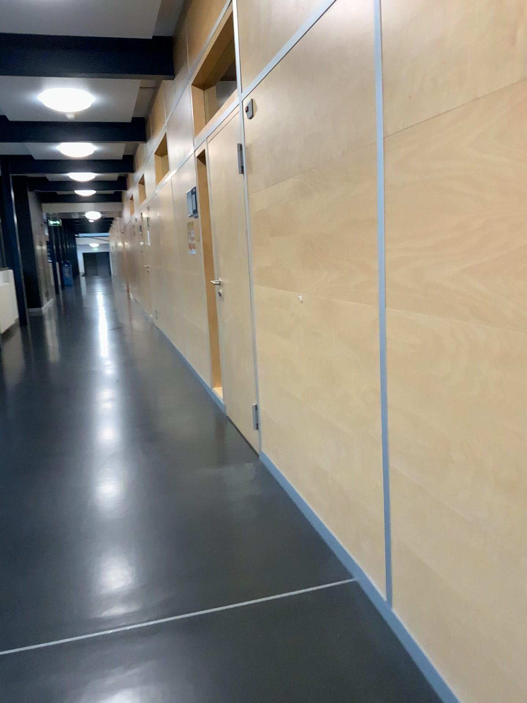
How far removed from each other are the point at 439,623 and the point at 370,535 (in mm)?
455

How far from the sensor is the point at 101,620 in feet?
6.74

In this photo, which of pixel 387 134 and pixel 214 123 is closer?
pixel 387 134

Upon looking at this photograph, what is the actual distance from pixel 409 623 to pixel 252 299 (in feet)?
6.59

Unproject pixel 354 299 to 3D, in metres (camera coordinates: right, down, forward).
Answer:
(0.32, -0.15, 2.01)

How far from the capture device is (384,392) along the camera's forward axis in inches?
73.1

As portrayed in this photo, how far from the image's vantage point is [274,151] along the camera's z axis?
8.82 feet

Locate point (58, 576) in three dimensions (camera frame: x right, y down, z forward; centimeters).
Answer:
(-82, 93, 234)

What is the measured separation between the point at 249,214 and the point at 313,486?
1.51 metres

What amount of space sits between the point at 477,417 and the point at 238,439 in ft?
8.81

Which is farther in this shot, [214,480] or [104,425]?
[104,425]

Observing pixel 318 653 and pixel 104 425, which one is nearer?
pixel 318 653

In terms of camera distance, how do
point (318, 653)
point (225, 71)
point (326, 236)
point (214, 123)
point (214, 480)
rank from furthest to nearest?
point (214, 123)
point (225, 71)
point (214, 480)
point (326, 236)
point (318, 653)

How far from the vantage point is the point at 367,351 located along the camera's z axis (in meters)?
1.94

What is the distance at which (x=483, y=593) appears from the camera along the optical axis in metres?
1.42

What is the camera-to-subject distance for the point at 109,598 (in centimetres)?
218

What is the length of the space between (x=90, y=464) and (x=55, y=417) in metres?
1.16

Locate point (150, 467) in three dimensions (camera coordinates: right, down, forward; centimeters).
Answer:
(-66, 73, 347)

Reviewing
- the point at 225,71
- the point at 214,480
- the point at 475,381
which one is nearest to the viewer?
the point at 475,381

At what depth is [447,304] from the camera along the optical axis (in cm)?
145

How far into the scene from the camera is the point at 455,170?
1.36 meters

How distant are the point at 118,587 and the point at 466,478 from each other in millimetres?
1466

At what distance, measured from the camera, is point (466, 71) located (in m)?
1.29
